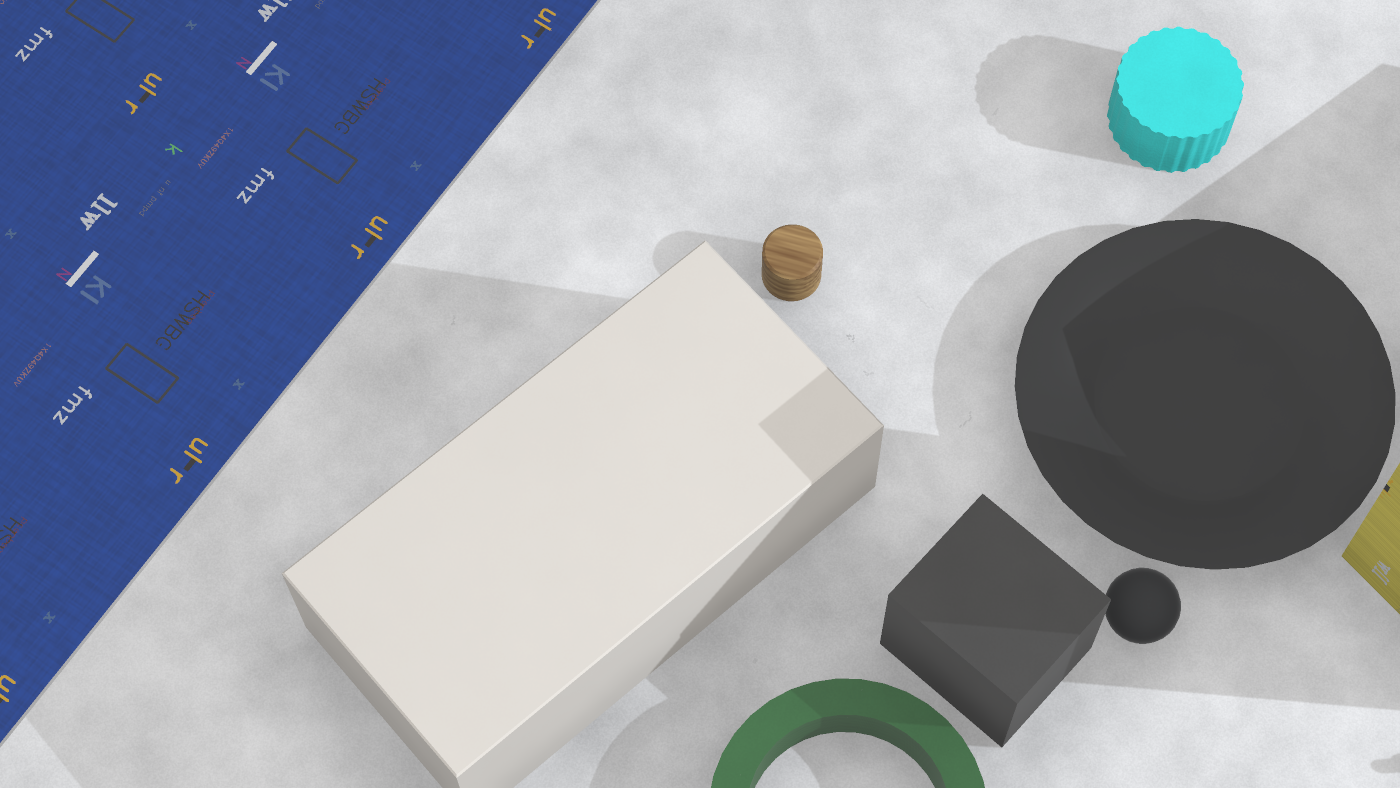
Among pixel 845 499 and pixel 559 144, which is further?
pixel 559 144

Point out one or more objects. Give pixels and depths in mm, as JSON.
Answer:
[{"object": "block", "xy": [992, 619], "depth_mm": 1024}, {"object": "plate", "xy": [1205, 394], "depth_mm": 1118}]

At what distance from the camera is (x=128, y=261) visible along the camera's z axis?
1995mm

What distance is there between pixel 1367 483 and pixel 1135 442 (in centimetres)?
9.2

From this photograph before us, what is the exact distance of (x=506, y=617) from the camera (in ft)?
3.34

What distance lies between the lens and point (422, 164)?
2024 millimetres

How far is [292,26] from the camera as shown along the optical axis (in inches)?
81.44

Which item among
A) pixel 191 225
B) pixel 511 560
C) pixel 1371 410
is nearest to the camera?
pixel 511 560

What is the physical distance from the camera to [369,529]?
1.03m

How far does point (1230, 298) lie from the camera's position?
113.2 cm

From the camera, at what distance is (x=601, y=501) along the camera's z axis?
3.396ft

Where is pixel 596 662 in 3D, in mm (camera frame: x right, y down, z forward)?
(-38, 98, 1012)

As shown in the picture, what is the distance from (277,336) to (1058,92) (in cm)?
91.9

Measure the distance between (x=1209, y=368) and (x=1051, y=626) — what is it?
158mm

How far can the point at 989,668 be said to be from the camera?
101.6 cm

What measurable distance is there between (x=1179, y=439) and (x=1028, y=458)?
0.199 ft

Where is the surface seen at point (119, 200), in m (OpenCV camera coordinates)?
(-0.421, -0.140, 2.014)

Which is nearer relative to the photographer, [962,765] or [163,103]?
[962,765]
